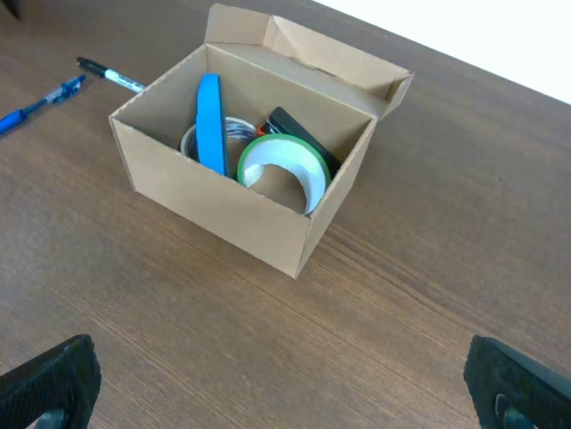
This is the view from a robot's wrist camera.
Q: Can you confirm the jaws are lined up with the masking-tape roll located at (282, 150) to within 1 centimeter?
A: nope
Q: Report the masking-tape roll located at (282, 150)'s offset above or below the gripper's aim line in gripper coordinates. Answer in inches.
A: down: 1.2
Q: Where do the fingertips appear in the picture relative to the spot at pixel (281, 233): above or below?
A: below
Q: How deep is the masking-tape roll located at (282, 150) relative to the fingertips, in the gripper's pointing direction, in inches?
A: 11.6
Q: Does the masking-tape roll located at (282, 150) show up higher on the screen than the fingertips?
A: yep
